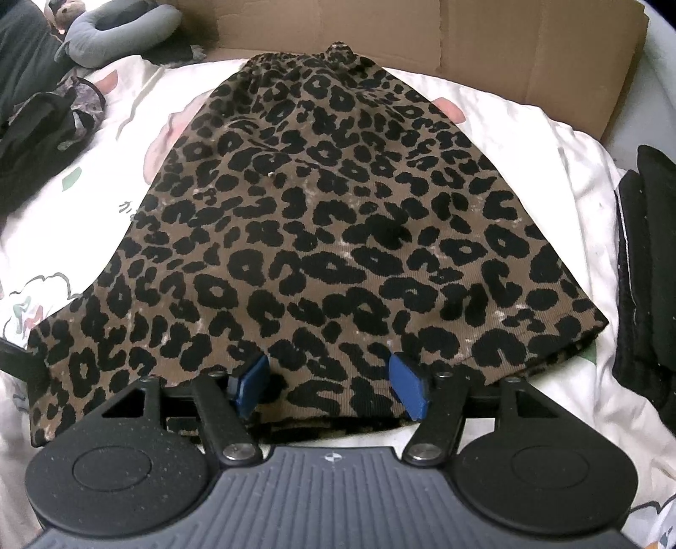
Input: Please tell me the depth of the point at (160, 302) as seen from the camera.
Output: Roughly 182 millimetres.
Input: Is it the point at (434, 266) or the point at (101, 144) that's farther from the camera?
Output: The point at (101, 144) is the more distant one.
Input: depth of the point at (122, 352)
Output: It's about 167 millimetres away.
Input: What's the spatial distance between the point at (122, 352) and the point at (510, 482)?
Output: Somewhere around 209 millimetres.
